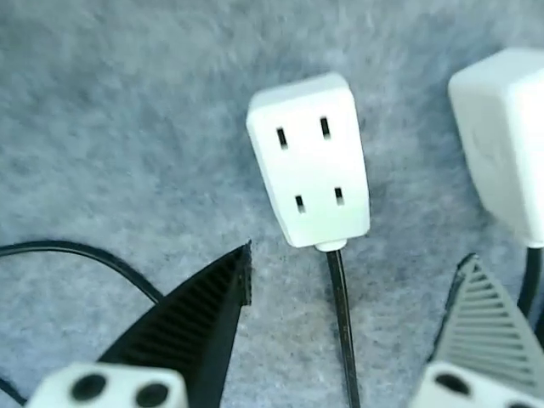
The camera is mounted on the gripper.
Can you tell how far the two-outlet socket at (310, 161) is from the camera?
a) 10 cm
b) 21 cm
a) 10 cm
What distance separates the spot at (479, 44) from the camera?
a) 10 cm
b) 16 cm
a) 10 cm
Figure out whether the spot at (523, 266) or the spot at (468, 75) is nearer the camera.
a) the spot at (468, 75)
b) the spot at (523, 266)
a) the spot at (468, 75)
